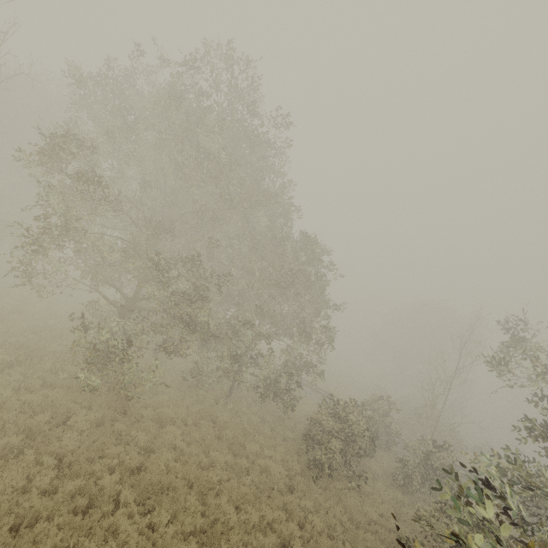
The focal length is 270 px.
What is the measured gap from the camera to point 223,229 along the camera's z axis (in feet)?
58.1

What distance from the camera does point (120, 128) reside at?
1122 centimetres

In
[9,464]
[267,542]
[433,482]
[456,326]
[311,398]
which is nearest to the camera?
[9,464]

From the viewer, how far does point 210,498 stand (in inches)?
353

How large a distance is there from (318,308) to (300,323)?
153 centimetres

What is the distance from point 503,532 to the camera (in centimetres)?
367

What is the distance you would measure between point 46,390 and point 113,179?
9.61 metres

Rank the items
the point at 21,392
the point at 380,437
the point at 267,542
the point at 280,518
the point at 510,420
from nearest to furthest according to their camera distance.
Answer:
1. the point at 267,542
2. the point at 280,518
3. the point at 21,392
4. the point at 380,437
5. the point at 510,420

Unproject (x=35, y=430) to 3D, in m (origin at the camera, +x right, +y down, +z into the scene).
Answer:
(-7.23, 4.74, 8.31)

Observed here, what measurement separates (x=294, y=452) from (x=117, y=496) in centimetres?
854

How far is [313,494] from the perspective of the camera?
444 inches

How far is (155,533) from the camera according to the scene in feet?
23.3

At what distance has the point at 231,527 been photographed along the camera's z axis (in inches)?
337

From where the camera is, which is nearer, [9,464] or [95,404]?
[9,464]

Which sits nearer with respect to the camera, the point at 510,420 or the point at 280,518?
the point at 280,518

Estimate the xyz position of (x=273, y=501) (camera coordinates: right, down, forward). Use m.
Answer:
(-0.01, 7.80, 9.41)

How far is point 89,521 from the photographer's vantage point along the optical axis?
675cm

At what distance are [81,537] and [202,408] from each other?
8.20 meters

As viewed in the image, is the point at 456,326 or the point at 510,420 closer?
the point at 456,326

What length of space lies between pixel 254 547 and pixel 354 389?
32132mm

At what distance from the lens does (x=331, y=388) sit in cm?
3109
